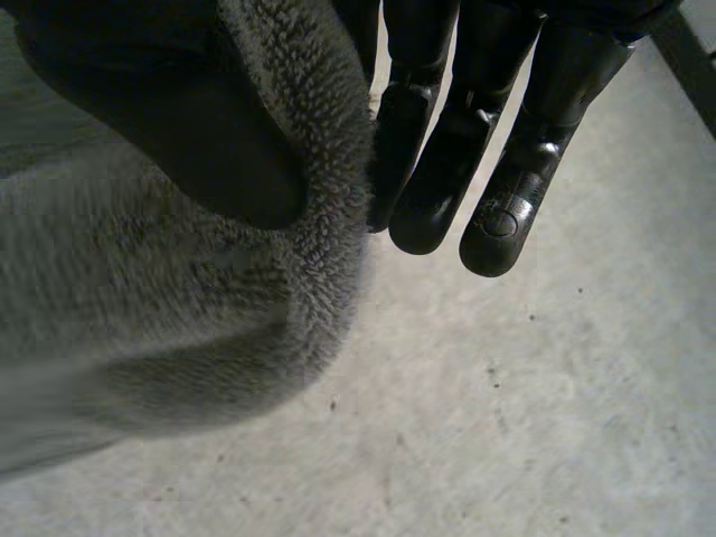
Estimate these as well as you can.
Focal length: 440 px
How far from the camera would you say the spot at pixel [442, 378] is, in meters?
0.635 m
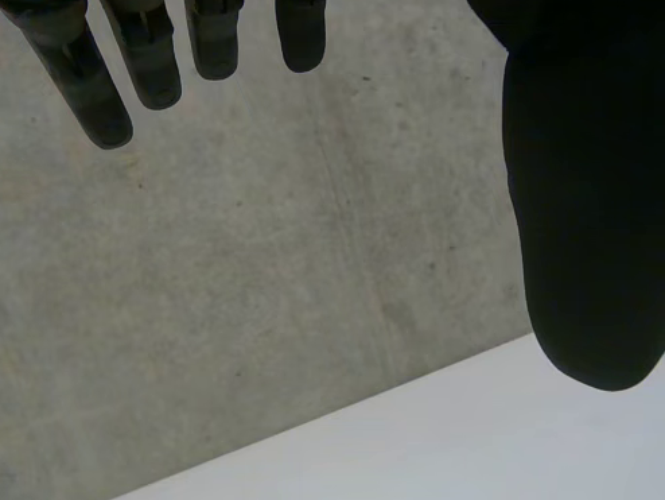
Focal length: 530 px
How far from the camera would you say the spot at pixel [263, 481] is, in meters?
0.620 m
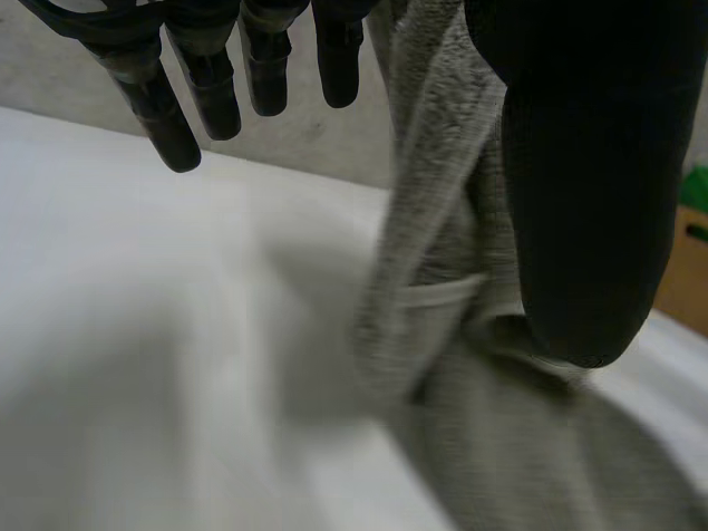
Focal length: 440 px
How far from the camera would you say the spot at pixel [309, 196] is, in meters?
0.658 m
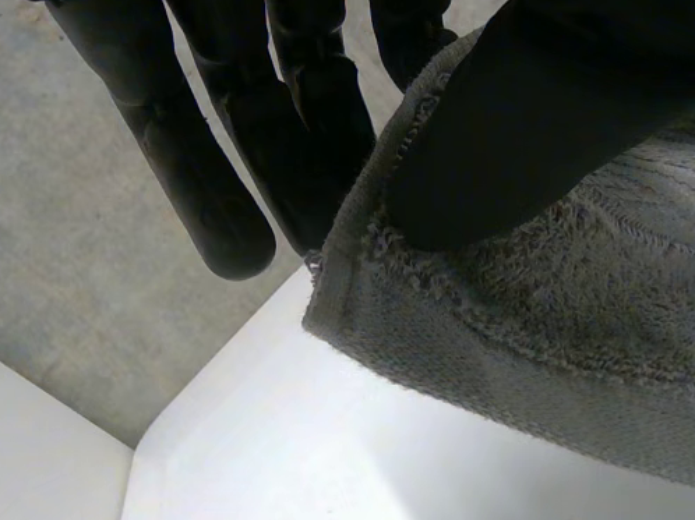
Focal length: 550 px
How far from the camera would you say the spot at pixel [16, 413] is, in meters?
0.590 m
